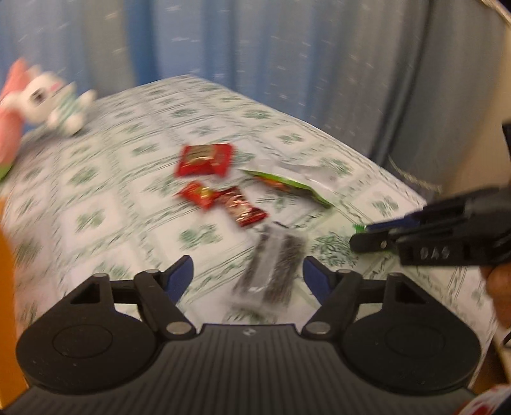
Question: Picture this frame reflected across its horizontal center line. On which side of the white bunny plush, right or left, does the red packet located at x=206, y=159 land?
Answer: right

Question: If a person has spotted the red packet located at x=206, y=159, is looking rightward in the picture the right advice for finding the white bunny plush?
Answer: no

